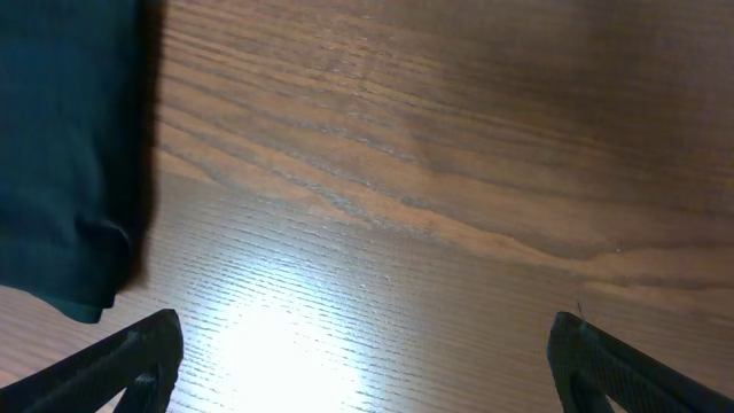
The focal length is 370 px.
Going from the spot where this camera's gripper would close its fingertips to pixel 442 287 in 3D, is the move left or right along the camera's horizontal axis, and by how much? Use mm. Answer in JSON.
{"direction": "right", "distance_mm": 51}

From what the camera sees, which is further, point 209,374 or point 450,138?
point 209,374

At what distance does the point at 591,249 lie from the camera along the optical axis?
0.755 feet

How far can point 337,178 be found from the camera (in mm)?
242

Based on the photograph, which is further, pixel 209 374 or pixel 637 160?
pixel 209 374

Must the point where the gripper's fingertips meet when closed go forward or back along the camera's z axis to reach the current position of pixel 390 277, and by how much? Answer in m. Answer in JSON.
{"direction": "forward", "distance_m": 0.148}

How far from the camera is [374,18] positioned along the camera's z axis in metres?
0.235

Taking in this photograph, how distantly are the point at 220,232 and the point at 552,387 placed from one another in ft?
0.785

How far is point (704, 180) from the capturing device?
22.2 cm

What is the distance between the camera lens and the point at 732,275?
0.224 meters

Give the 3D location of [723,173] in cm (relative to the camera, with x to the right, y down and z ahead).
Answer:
(21.6, -1.9, 22.1)

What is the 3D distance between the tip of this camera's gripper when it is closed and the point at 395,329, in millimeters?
158

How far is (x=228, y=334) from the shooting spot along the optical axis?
0.254m

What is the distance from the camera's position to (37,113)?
25.2 cm

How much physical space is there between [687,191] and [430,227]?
0.156m

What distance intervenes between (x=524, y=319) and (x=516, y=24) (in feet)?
0.605

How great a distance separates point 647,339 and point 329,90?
254mm

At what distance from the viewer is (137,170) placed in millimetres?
253

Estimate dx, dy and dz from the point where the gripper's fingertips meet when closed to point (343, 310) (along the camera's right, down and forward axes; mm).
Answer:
(-13, 35, 151)

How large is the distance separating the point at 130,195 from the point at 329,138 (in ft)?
0.467

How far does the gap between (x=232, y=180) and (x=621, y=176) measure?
0.810 ft

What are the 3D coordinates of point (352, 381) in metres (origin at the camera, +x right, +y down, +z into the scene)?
(-0.007, 0.118, 0.248)

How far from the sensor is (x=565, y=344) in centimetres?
8.8

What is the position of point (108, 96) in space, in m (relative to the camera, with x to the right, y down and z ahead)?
(-0.168, -0.071, 0.242)
